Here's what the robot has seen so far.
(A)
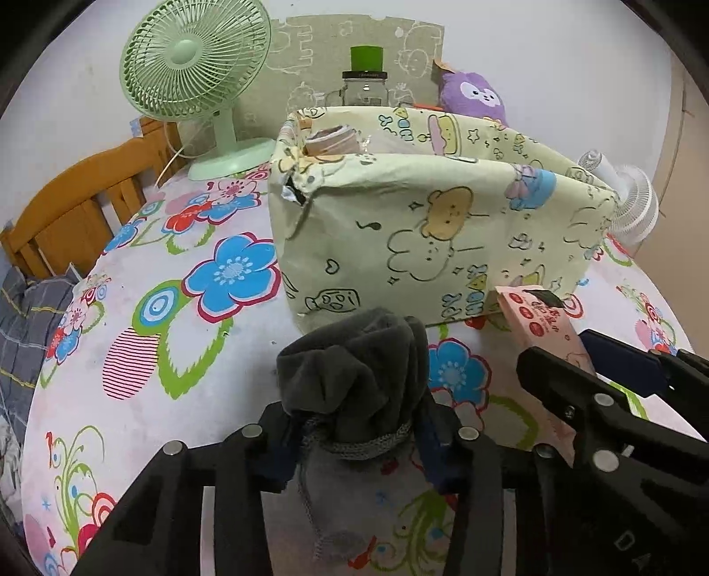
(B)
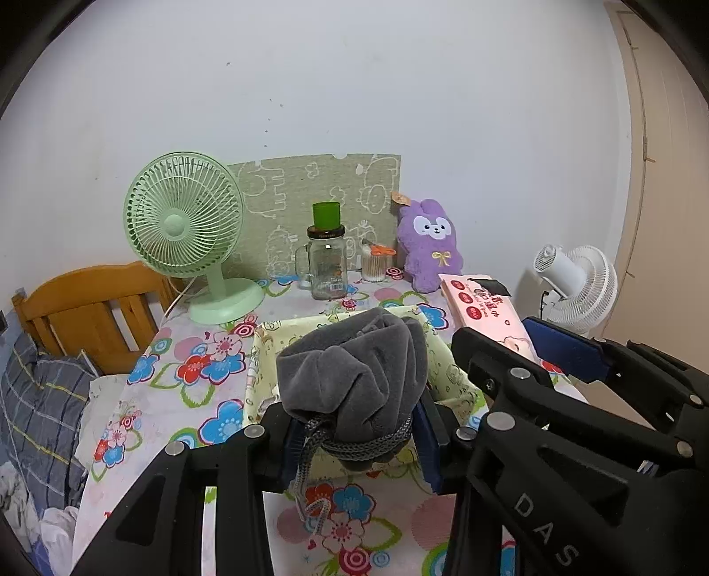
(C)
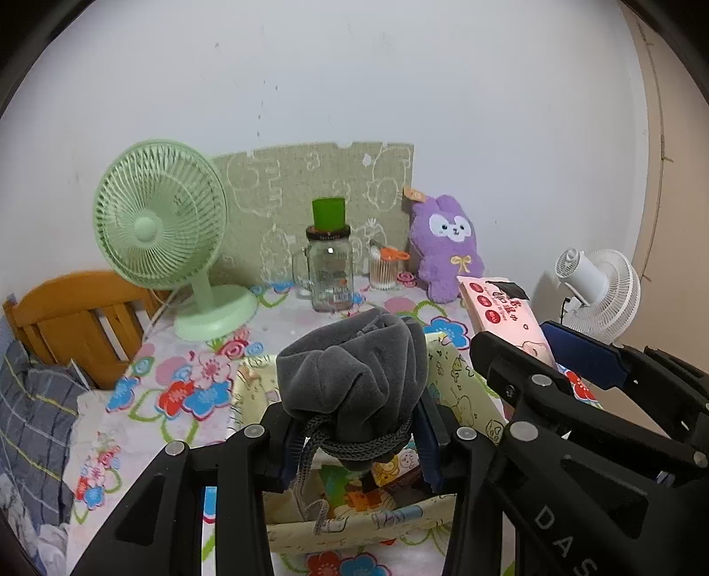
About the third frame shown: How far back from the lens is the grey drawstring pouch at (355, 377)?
Looking through the camera, the grey drawstring pouch at (355, 377) is about 7.8 centimeters away.
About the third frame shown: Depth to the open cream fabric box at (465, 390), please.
By my estimate, the open cream fabric box at (465, 390) is 20.7 centimeters from the camera.
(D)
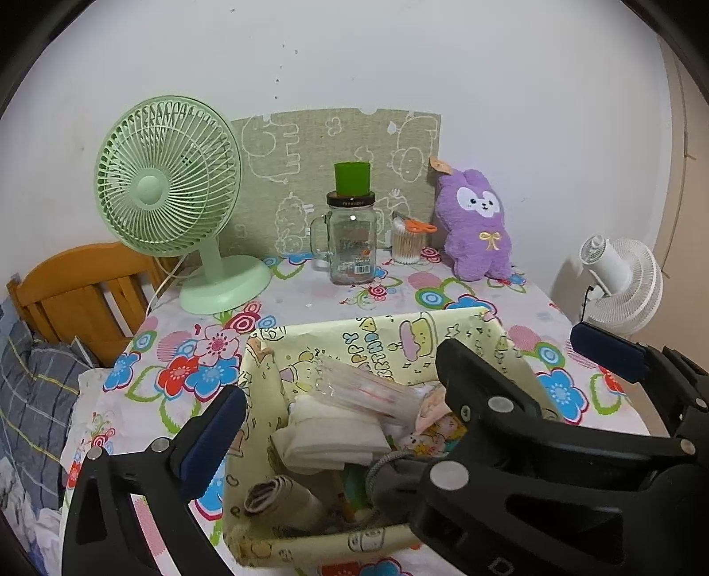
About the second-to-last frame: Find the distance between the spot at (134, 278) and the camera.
The range from the camera to the spot at (134, 278) is 29.4 centimeters.
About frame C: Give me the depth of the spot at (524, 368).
Seen from the camera, the spot at (524, 368) lies at a depth of 8.1 centimeters.
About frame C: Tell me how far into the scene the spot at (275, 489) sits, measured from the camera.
The spot at (275, 489) is at a depth of 6.3 centimeters.
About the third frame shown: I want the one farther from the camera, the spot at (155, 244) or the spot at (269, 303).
Checking the spot at (155, 244) against the spot at (269, 303), the farther from the camera turns out to be the spot at (269, 303).
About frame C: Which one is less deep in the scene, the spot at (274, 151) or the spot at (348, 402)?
Comparing the spot at (274, 151) with the spot at (348, 402), the nearer to the camera is the spot at (348, 402).
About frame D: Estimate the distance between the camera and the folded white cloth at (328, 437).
From the lens, the folded white cloth at (328, 437) is about 15.9 centimeters away.
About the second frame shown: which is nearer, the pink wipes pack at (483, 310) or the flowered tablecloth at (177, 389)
Looking at the pink wipes pack at (483, 310) and the flowered tablecloth at (177, 389), what sits nearer the lens is the pink wipes pack.
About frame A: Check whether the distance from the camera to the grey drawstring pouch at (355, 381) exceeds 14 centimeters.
no
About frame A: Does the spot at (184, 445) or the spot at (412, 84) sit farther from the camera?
Between the spot at (184, 445) and the spot at (412, 84), the more distant from the lens is the spot at (412, 84).
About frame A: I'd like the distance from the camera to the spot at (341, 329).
The picture puts the spot at (341, 329) at a depth of 9.0 centimeters.
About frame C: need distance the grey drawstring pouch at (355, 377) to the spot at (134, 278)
The estimated distance from the spot at (134, 278) to the grey drawstring pouch at (355, 377) is 39.3 centimeters.
